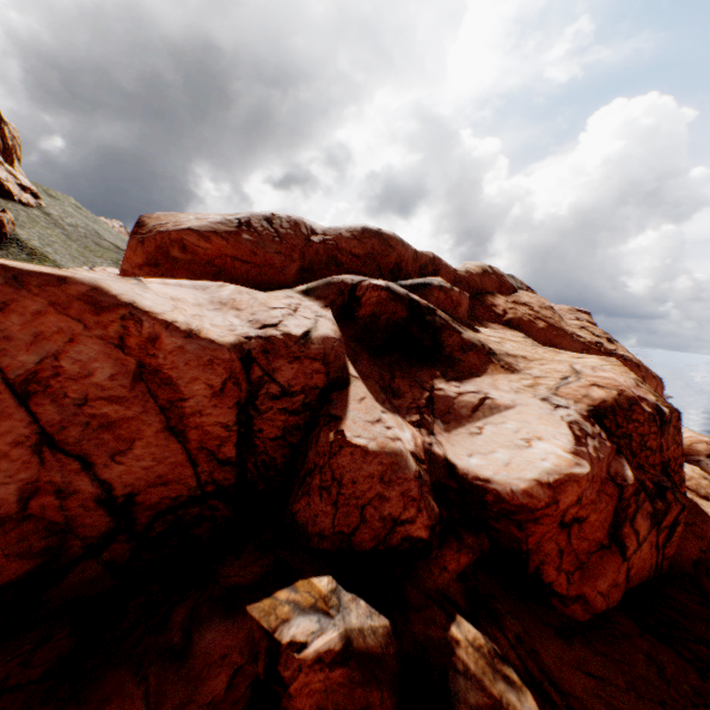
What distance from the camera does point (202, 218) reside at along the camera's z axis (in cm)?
2479

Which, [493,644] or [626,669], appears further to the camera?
[626,669]

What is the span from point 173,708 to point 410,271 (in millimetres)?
24702

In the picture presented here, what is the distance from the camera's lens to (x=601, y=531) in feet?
49.0

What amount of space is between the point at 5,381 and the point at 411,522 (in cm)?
1358

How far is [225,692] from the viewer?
971 centimetres

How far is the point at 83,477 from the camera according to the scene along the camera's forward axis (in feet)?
42.6

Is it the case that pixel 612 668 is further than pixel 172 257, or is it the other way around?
pixel 172 257

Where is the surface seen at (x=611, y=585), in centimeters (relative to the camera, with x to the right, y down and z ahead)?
(975, 873, 1455)

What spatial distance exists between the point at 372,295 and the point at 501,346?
8.86m

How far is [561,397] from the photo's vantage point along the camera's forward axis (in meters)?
18.4

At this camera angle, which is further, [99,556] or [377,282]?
[377,282]

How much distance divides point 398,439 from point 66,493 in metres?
11.3

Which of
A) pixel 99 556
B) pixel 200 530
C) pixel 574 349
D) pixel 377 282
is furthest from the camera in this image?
pixel 574 349

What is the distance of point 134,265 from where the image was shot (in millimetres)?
24158

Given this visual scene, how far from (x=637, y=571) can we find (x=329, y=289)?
19.0m

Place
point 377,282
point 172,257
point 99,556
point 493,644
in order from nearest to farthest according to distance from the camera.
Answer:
point 493,644
point 99,556
point 377,282
point 172,257

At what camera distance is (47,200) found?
69.5 metres

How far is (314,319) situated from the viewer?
1837cm

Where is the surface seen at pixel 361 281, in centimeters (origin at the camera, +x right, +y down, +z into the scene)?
(37, -395, 2042)

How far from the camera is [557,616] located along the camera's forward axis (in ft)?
45.1

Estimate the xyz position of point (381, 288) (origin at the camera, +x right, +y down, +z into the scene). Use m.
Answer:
(1.46, -3.56, 20.44)

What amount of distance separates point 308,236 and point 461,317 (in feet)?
40.0
